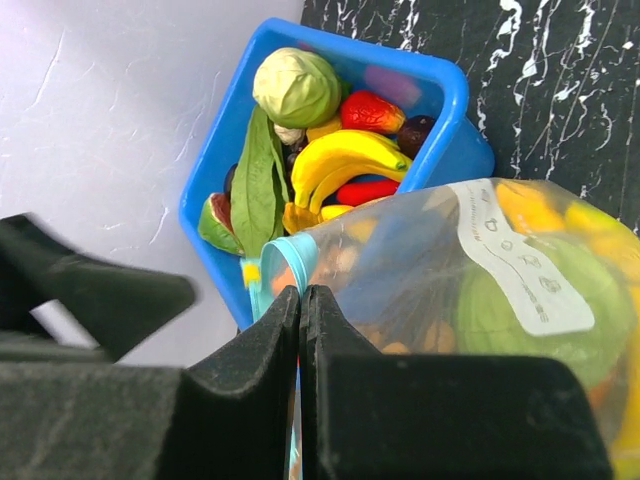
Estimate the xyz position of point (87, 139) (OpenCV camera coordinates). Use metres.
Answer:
(-0.309, -0.133, 0.578)

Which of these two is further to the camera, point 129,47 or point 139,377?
point 129,47

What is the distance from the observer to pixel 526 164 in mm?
389

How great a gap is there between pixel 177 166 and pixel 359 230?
0.539 m

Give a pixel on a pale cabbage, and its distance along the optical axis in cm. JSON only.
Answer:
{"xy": [297, 87], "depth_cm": 46.3}

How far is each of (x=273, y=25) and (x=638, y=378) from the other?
0.518m

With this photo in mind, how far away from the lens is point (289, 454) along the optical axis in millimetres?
109

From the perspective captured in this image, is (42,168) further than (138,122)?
No

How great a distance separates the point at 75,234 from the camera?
1.884 feet

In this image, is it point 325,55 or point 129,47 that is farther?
point 129,47

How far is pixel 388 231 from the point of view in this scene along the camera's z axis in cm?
19.0

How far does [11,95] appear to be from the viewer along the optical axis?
1.716 ft

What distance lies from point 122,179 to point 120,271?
1.412 ft

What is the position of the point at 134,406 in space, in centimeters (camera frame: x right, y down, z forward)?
(-1.4, 1.3, 3.4)

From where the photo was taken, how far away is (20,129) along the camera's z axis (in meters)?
0.530

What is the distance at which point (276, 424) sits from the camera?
3.43 inches

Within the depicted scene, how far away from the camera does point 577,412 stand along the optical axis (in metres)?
0.031

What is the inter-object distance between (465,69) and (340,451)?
50.1cm
